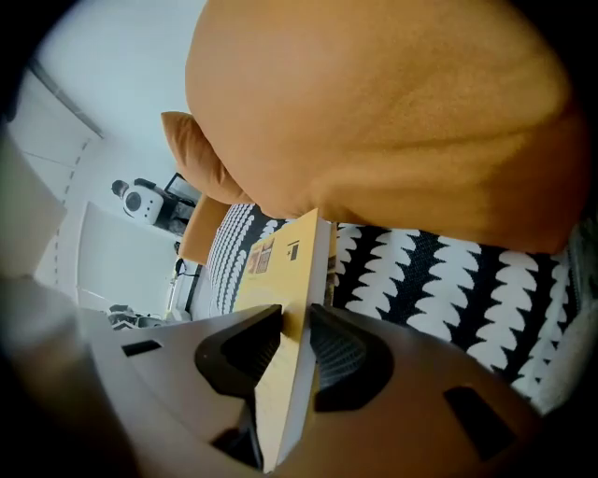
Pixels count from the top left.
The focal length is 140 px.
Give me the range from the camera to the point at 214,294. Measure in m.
0.47
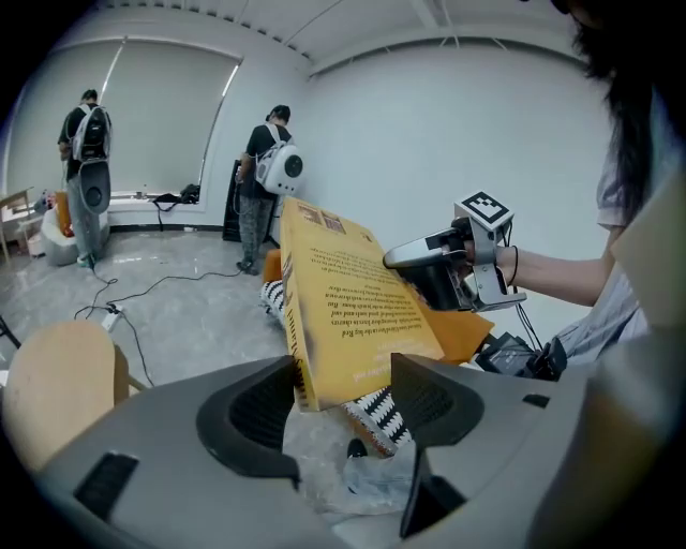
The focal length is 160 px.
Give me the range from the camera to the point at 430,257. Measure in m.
0.18
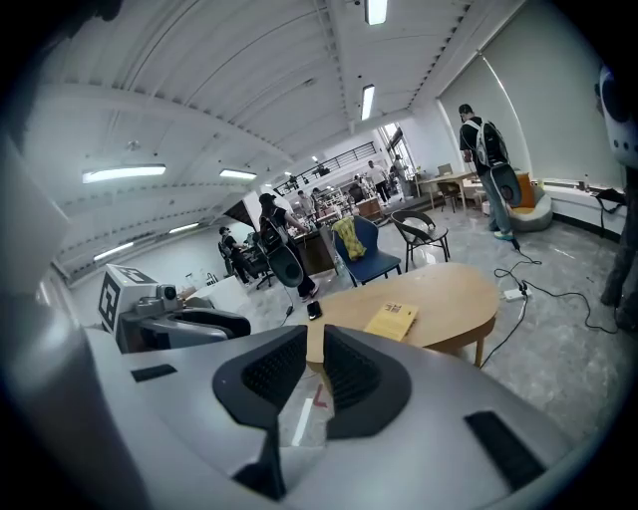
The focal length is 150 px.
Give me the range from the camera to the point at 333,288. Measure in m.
1.97
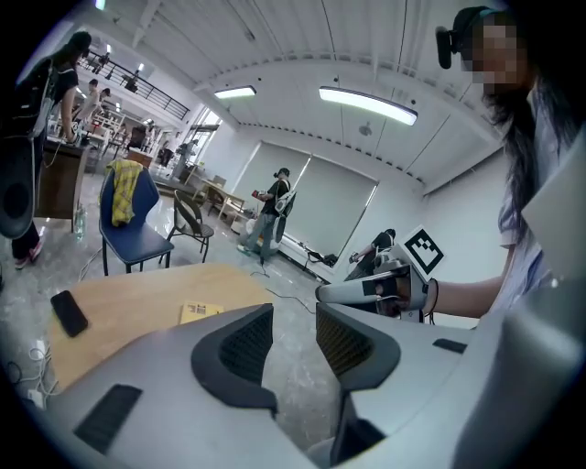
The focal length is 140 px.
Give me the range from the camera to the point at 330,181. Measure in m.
2.94
